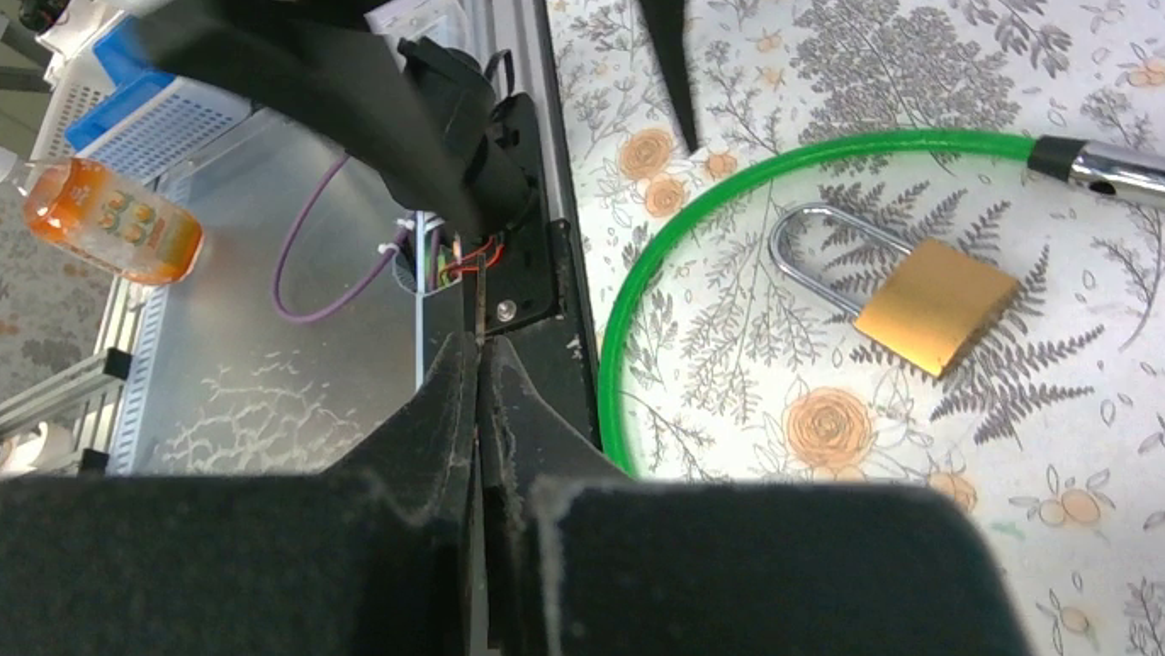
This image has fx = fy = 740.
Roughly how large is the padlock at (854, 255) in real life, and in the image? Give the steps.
Real size ≈ 11.9 cm
Edge pixels: (786, 214), (982, 332)
Size in the image = √((982 − 786)² + (332 − 214)²) = 229 px
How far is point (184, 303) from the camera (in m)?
0.747
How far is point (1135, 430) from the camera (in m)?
0.291
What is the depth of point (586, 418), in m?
0.430
